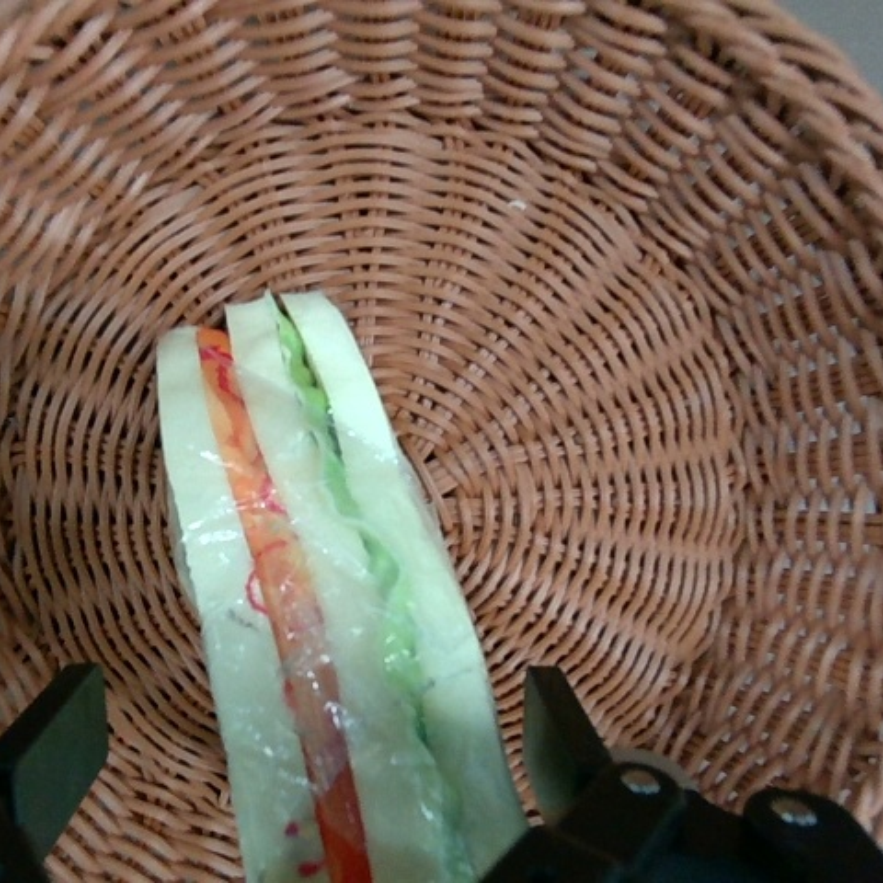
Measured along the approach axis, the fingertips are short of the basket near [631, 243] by 5.4cm.
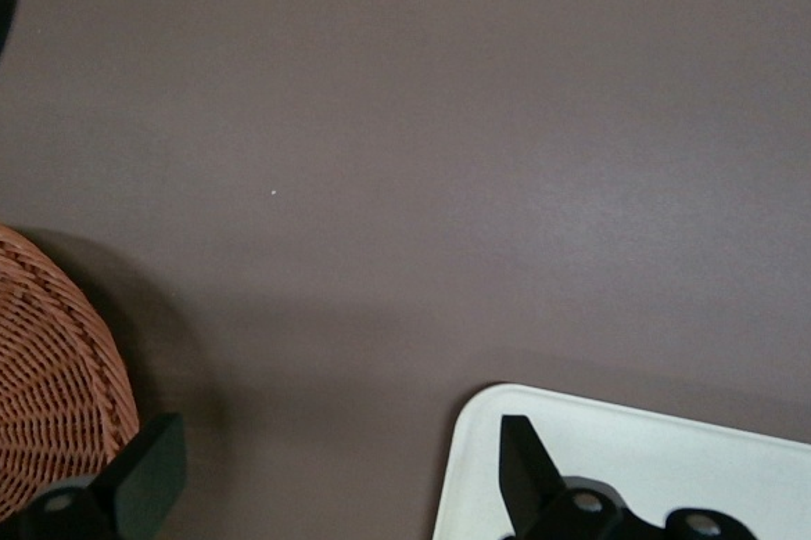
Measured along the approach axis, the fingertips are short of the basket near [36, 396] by 15.8cm.
